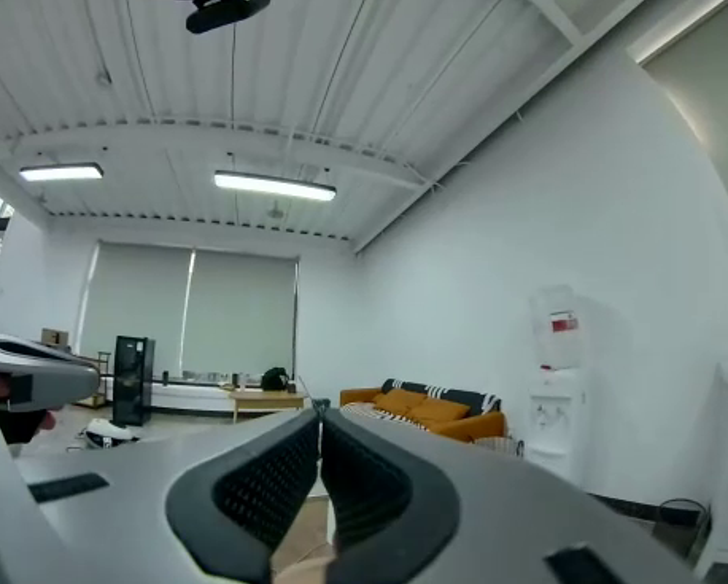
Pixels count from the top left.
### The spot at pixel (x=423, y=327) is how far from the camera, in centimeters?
242.5 centimeters.

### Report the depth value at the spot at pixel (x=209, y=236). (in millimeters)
3107 millimeters.

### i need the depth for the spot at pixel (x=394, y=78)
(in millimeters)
1416 millimeters.

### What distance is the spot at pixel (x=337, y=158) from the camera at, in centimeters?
203.0 centimeters.

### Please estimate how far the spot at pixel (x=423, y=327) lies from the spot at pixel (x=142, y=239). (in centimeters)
411.4 centimeters.

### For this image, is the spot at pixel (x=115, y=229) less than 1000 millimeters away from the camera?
No.

